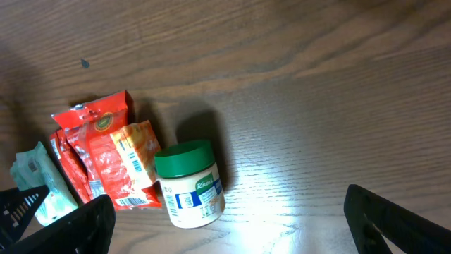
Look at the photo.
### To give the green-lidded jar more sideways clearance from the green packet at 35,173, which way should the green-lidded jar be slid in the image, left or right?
right

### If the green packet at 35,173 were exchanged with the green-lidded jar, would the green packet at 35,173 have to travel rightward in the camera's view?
yes

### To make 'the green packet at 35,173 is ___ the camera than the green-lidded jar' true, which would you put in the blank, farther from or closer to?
farther from

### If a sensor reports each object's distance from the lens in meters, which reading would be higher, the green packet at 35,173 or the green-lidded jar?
the green packet

